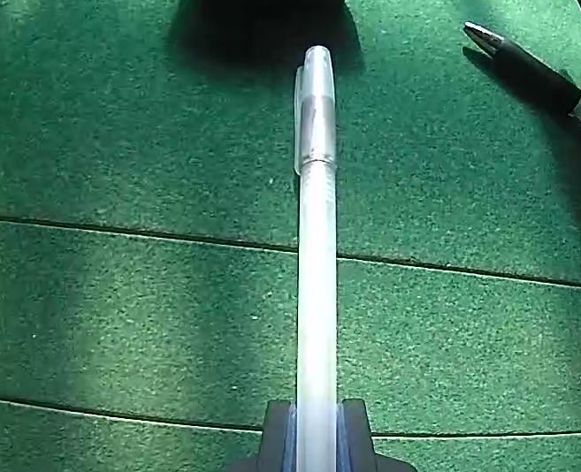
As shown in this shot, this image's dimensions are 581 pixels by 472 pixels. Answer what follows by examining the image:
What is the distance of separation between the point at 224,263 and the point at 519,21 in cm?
17.6

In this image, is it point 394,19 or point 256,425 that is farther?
point 394,19

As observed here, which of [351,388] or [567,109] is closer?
[351,388]

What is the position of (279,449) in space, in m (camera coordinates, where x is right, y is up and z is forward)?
(-0.002, -0.039, 0.094)

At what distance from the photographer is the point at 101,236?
0.467 ft

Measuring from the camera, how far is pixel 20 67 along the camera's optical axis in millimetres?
162

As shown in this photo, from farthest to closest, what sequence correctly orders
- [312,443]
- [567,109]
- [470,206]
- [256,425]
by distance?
[567,109], [470,206], [256,425], [312,443]

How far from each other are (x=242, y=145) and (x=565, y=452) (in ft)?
0.440

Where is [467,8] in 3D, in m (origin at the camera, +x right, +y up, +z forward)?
(0.075, 0.100, 0.214)

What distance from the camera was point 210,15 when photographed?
184mm

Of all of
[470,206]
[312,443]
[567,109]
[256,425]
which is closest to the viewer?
[312,443]

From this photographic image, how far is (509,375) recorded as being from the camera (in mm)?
145

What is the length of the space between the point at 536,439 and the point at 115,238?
0.433 ft

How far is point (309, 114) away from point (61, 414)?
4.05 inches

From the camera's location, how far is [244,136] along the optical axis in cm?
16.4

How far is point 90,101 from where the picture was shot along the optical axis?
160 mm

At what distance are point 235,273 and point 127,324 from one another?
0.104 feet

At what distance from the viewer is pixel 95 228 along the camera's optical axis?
14.4 cm

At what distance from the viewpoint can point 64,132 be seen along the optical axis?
15.4 centimetres

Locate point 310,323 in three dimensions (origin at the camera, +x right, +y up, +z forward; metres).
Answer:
(0.004, -0.019, 0.118)

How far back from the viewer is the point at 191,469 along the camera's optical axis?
121 millimetres

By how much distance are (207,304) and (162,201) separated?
1.28 inches
